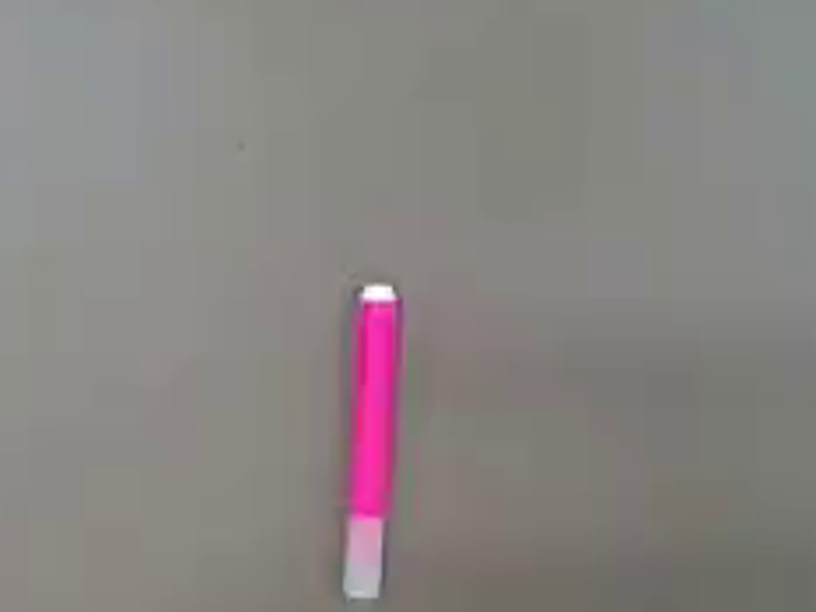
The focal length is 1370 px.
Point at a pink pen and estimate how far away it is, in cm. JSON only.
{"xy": [379, 306], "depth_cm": 56.3}
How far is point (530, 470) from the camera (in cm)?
58.4
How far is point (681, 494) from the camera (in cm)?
58.6
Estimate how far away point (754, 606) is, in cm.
59.6
